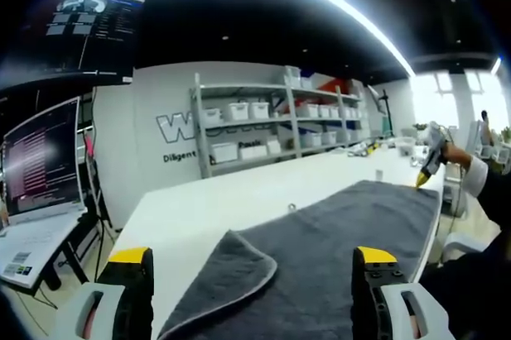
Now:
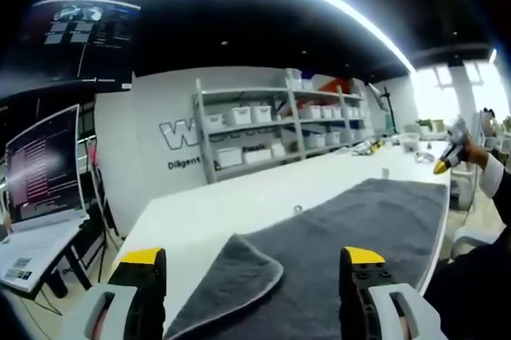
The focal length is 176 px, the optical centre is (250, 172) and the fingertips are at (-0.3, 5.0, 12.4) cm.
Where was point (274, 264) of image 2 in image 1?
[268, 260]
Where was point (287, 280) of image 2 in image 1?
[281, 275]
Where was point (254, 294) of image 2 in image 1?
[248, 289]
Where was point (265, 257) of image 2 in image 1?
[259, 253]
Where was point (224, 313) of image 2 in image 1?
[219, 306]
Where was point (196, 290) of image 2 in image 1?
[193, 284]
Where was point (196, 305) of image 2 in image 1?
[193, 298]
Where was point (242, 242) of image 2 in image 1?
[237, 238]
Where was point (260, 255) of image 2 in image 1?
[254, 251]
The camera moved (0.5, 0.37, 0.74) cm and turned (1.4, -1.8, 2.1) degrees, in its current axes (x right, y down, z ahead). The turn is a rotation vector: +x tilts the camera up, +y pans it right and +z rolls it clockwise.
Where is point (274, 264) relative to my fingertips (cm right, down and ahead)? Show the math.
Match in image 1: (268, 260)
Lens distortion: too large to triangulate
Depth by eye ≈ 23.4 cm
Right of the camera ≈ 3.6 cm
Down from the camera ≈ 13.6 cm
From the fingertips = (right, down, depth) − fingertips = (3.6, 13.6, 23.4) − (-0.3, 5.0, 12.4) = (3.9, 8.6, 11.0) cm
Between the fingers? no
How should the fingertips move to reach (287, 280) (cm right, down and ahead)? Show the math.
Match in image 1: (281, 275)
Lens distortion: too large to triangulate
Depth by eye ≈ 20.8 cm
Right of the camera ≈ 5.2 cm
Down from the camera ≈ 14.9 cm
From the fingertips = (right, down, depth) − fingertips = (5.2, 14.9, 20.8) − (-0.3, 5.0, 12.4) = (5.5, 9.9, 8.4) cm
Between the fingers? no
